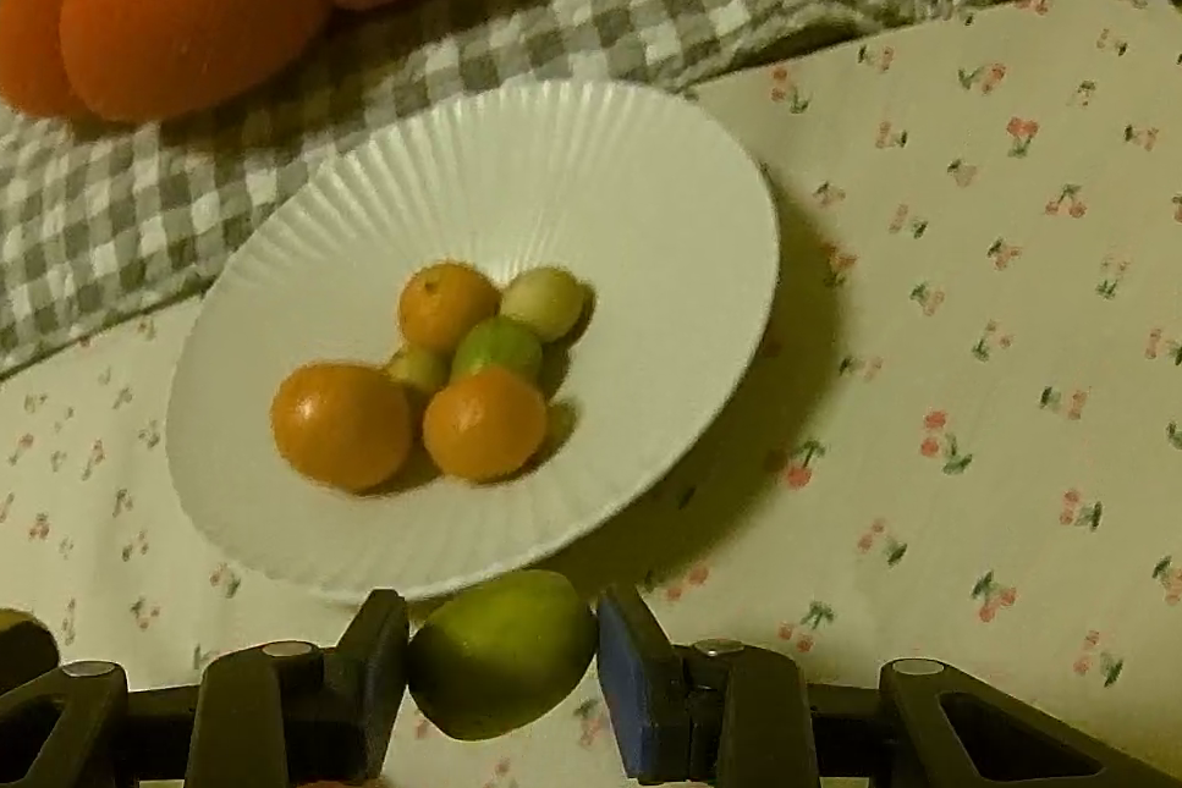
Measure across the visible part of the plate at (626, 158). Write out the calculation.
True span ≈ 20.8 cm
Edge pixels: (185, 513), (757, 165)
Span in pixels = sqrt((757 - 185)^2 + (513 - 165)^2) = 670 px
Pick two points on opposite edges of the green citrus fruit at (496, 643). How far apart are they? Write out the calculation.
True span ≈ 2.2 cm
Edge pixels: (467, 590), (538, 718)
Span in pixels = sqrt((538 - 467)^2 + (718 - 590)^2) = 146 px
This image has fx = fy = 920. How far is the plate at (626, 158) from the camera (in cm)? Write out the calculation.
Depth = focal length * true span / span in pixels = 920 * 20.8 / 670 = 28.6 cm
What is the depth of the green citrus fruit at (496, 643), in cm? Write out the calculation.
Depth = focal length * true span / span in pixels = 920 * 2.2 / 146 = 13.9 cm
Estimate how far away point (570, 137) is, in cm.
32.6
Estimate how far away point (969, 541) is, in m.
0.21
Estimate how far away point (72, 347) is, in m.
0.43
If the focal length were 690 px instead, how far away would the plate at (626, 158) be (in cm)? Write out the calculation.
Depth = focal length * true span / span in pixels = 690 * 20.8 / 670 = 21.4 cm
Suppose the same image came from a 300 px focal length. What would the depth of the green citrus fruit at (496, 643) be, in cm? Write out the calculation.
Depth = focal length * true span / span in pixels = 300 * 2.2 / 146 = 4.5 cm
